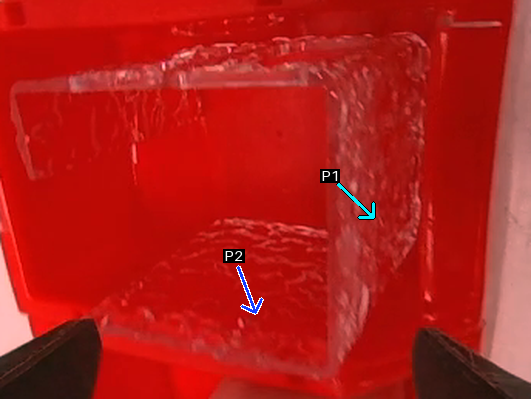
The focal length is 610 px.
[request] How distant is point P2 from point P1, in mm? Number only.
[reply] 54
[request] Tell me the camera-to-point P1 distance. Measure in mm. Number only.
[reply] 176
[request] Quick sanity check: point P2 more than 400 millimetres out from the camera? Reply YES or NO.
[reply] NO
